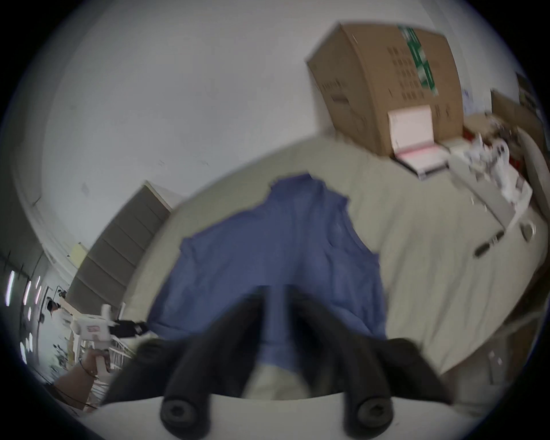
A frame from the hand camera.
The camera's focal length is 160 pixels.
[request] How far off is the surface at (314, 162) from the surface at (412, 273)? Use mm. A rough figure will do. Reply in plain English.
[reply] That's roughly 557 mm.
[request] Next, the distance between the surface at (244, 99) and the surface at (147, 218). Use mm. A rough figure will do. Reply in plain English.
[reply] That's roughly 1138 mm.
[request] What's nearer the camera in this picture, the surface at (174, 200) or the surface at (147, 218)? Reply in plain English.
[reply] The surface at (147, 218) is closest.
